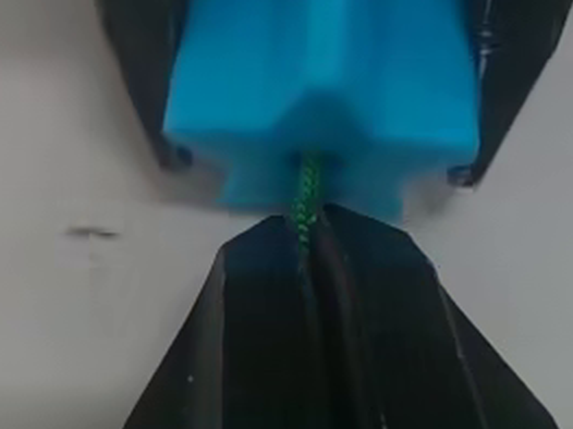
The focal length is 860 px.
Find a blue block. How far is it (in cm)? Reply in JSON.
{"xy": [323, 44], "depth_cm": 7.7}
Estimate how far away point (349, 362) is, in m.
0.069
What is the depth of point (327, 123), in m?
0.079
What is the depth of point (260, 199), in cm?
9.6
